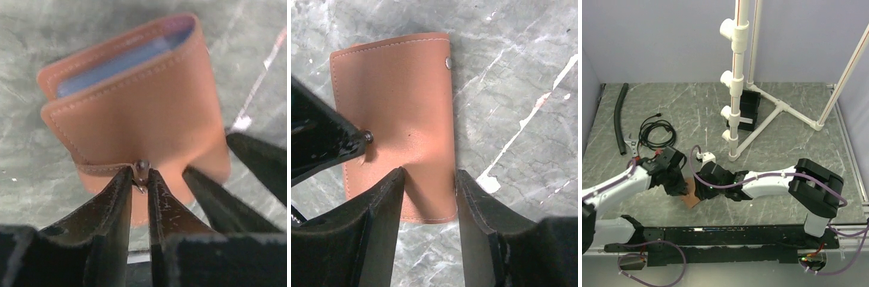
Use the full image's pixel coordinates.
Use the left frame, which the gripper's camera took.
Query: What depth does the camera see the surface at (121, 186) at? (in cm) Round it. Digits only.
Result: 12
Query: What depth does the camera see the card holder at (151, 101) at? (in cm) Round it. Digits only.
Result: 13
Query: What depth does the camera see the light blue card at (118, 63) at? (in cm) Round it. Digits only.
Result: 13
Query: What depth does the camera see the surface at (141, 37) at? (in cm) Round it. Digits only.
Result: 13
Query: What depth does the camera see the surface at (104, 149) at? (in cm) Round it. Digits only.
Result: 14
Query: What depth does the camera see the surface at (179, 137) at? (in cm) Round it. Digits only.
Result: 15
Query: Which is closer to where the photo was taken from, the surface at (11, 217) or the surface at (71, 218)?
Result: surface at (71, 218)
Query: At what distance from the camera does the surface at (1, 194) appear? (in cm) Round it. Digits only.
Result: 17
